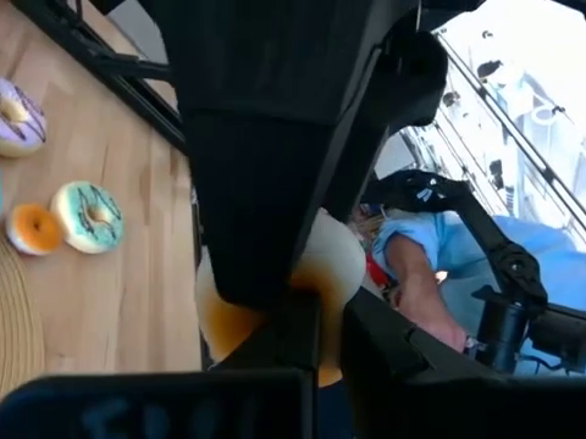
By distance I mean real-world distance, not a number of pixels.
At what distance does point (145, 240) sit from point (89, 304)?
0.141m

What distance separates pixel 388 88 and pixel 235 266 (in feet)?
0.278

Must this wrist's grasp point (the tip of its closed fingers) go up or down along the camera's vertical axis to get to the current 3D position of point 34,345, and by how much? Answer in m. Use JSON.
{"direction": "down", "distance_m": 0.088}

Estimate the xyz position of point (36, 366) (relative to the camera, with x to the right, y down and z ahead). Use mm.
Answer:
(-216, 124, 329)

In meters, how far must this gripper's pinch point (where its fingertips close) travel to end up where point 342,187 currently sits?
0.033

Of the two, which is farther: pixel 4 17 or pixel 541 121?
pixel 541 121

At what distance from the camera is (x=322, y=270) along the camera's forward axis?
0.294 ft

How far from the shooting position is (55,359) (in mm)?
347

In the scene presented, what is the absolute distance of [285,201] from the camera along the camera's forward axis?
2.79 inches

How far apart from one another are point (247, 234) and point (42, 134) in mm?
426

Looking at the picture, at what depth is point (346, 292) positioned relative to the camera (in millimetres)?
91

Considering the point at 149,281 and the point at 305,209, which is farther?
the point at 149,281

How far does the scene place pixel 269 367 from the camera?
0.060m

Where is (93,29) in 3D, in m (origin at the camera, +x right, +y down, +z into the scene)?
(-0.303, -0.288, 0.599)

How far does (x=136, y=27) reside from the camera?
841mm

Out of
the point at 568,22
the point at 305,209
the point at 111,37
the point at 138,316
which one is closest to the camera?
the point at 305,209

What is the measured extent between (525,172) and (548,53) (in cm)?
76.5

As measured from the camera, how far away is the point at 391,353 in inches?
2.57

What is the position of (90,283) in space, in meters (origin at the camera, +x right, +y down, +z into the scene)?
(-0.216, 0.069, 0.421)

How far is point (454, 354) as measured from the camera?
6.5 cm

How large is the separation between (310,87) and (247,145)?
0.015 m

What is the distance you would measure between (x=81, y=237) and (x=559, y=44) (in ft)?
9.708

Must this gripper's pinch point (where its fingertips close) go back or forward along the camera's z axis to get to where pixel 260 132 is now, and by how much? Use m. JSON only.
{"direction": "back", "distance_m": 0.043}

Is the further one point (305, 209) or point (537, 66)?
point (537, 66)

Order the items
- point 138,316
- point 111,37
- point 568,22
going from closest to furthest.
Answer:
1. point 138,316
2. point 111,37
3. point 568,22

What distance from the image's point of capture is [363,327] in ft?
0.249

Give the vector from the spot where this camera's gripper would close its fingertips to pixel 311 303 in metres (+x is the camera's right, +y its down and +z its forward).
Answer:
(-0.007, -0.002, -0.024)
